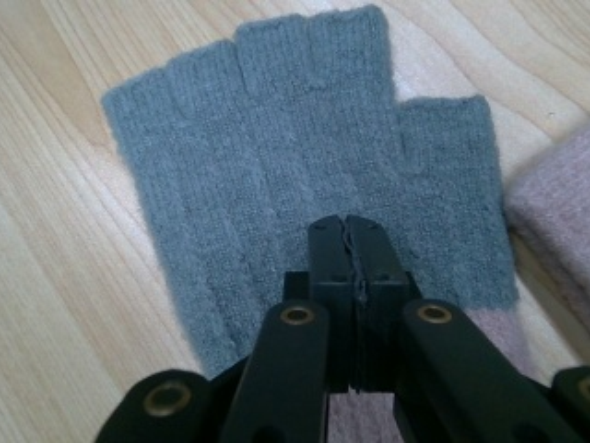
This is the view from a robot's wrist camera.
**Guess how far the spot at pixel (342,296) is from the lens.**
0.076 m

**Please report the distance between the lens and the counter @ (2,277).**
0.129 m

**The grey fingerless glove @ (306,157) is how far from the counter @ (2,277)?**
0.104 m

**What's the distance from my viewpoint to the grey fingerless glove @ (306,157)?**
0.120 m

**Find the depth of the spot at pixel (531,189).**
0.115 m

